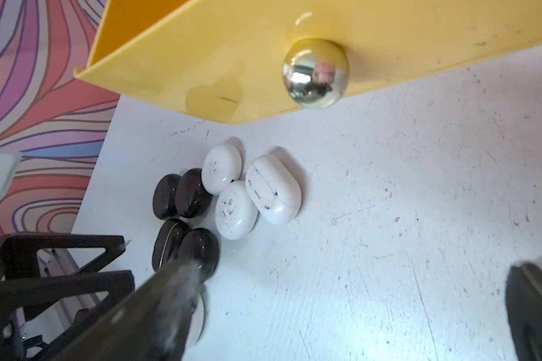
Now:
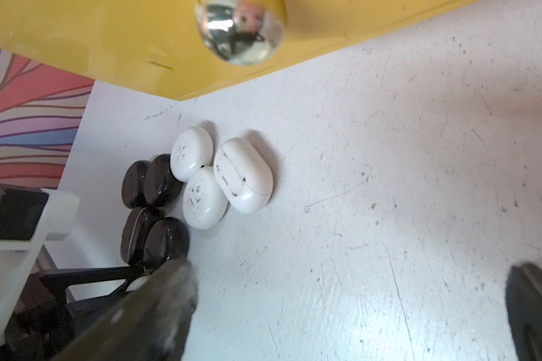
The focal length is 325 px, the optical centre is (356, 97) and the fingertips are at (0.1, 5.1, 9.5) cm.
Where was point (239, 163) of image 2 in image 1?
[270, 178]
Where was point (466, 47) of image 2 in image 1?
[479, 77]
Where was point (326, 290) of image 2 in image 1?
[353, 296]
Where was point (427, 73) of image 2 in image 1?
[445, 99]
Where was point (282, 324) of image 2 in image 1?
[312, 328]
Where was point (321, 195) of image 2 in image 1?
[347, 209]
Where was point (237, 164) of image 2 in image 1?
[269, 179]
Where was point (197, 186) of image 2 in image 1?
[229, 199]
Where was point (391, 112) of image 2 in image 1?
[412, 134]
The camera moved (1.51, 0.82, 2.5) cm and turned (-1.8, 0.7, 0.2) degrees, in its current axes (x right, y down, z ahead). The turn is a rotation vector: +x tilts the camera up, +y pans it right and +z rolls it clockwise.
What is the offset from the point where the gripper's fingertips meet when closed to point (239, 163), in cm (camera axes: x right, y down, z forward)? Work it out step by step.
In image 1: (270, 178)
Lens distortion: small
With the camera's turn undone = (270, 178) rotated by (1.8, -0.7, -0.2) degrees = (267, 168)
Shift in x = 267 - 239 = 28 px
Pixels from centre = 267 - 356 = -89 px
Depth = (focal length * move right - pixels from centre * move ahead) / shift = (325 * 1.51 - (-89) * 2.5) / 28 = (490.75 - (-222.5)) / 28 = 713.25 / 28 = 25.5 cm
Right of the camera: about -9.2 cm
Down from the camera: about 4.8 cm
Offset = (right, down, depth) - fingertips = (-9.2, 4.8, 25.5) - (0.1, 5.1, 9.5) = (-9.3, -0.3, 16.0) cm
Between the fingers? no
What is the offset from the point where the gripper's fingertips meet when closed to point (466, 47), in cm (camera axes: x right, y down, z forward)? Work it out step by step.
In image 1: (479, 77)
Lens distortion: small, but non-square pixels can throw off triangulation
Depth by eye: about 19.8 cm
Right of the camera = (x - centre x) * depth / focal length = (466 - 356) * 19.8 / 325 = 6.7 cm
Down from the camera = (y - centre y) * depth / focal length = (47 - 97) * 19.8 / 325 = -3.0 cm
Offset = (right, down, depth) - fingertips = (6.7, -3.0, 19.8) - (0.1, 5.1, 9.5) = (6.6, -8.1, 10.3) cm
Between the fingers? no
